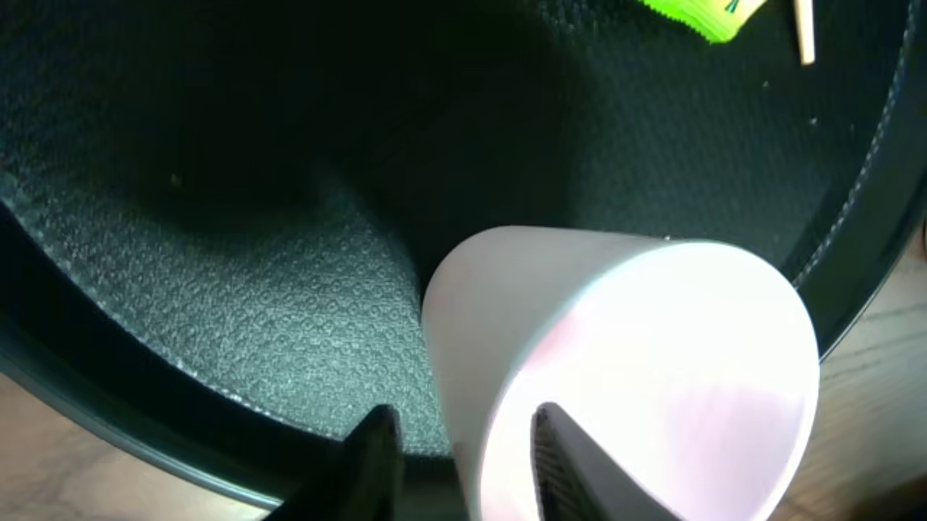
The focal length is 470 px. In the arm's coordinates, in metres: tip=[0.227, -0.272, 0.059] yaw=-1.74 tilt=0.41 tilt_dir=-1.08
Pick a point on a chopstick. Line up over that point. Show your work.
Chopstick: at (806, 44)
Where the gripper would land: (402, 325)
Offset right in the picture ≈ 0.155 m
Offset up in the picture ≈ 0.097 m
Picture right, in the arm's axes = (cos(yaw), sin(yaw)) = (cos(-1.74), sin(-1.74)) = (-0.168, -0.986)
Picture up, in the arm's axes = (-sin(yaw), cos(yaw)) = (0.986, -0.168)
Move = offset right · picture right + offset up · picture up = 0.155 · (-0.168, -0.986) + 0.097 · (0.986, -0.168) = (0.070, -0.169) m
Target = tip + move = (0.227, -0.272) + (0.070, -0.169) = (0.297, -0.441) m
Length of the move = √(0.070² + (-0.169)²) = 0.183 m
Lined up already (within 0.02 m)? 0.183 ≥ 0.02, so no
